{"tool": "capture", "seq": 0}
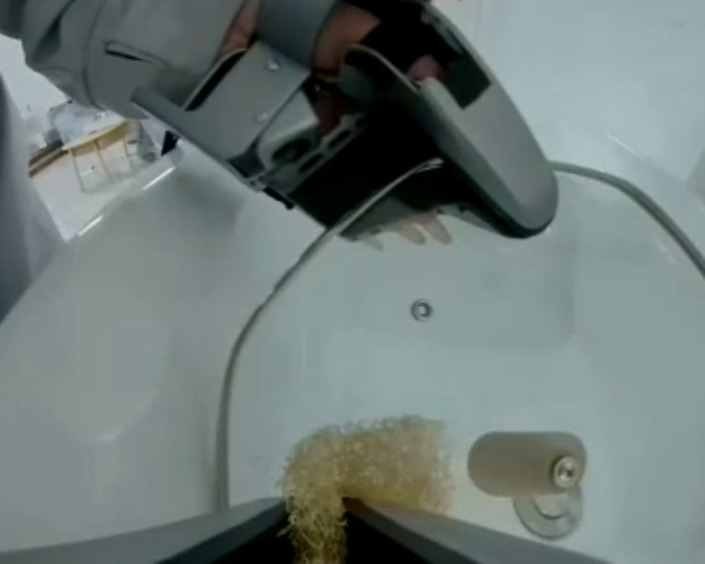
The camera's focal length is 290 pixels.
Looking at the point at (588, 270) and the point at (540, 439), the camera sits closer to the point at (540, 439).
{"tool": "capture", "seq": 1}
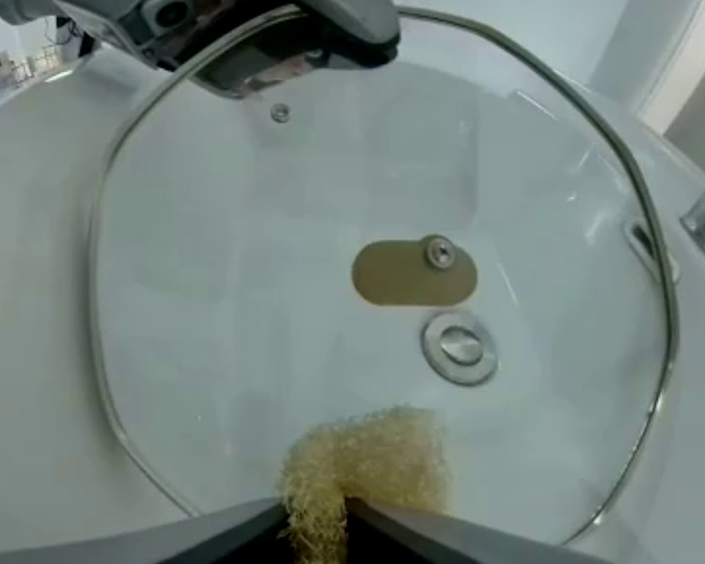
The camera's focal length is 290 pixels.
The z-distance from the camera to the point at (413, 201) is 0.33 meters.
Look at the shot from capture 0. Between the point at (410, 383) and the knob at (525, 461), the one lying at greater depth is the point at (410, 383).
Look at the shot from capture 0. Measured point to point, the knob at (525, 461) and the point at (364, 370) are 0.14 meters apart.
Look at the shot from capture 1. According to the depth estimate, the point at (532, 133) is 0.27 meters from the camera.
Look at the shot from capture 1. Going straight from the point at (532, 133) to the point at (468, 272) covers 0.16 meters.
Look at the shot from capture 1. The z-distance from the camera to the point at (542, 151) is 0.26 meters.
